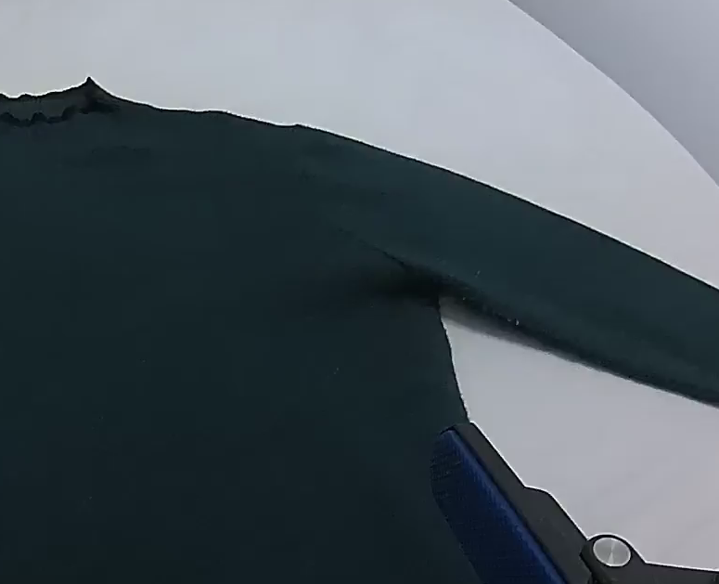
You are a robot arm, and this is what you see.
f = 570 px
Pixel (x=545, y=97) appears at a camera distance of 714 mm.
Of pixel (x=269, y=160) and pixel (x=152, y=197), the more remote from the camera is pixel (x=269, y=160).
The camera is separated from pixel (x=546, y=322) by 409 mm.
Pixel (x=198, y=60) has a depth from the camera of 598 mm.
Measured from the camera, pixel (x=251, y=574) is 232 mm away.
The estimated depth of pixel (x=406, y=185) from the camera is 482 mm.
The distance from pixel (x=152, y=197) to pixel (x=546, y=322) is 308 mm.
